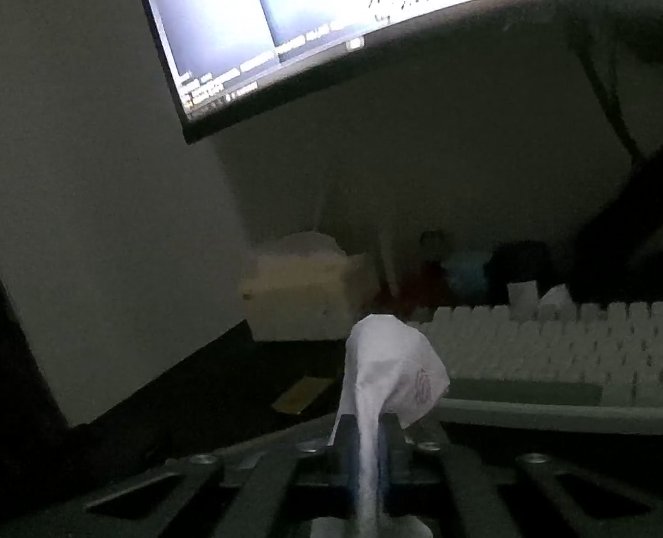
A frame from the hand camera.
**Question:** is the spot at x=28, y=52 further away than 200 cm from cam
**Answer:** no

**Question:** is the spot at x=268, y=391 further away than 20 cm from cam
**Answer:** yes

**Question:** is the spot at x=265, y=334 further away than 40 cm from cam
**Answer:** yes

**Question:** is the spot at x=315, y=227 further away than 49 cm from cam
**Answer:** yes

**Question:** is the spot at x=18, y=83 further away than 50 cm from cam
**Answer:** yes

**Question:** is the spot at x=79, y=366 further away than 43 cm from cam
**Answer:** yes

